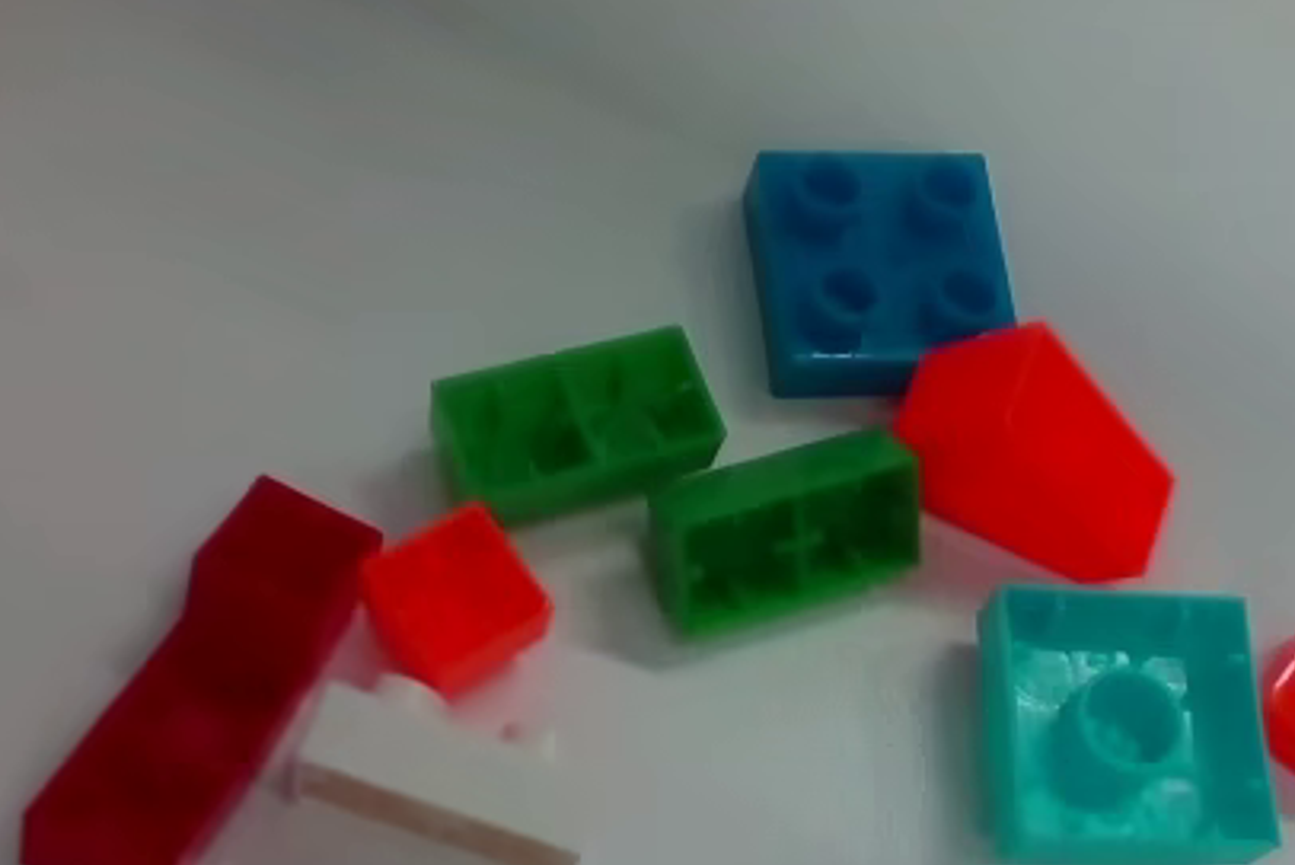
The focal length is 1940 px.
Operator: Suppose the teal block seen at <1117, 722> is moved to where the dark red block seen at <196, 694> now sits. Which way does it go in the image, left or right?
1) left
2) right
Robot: 1)
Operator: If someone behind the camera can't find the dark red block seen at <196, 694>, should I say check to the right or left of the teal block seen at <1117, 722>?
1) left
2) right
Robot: 1)
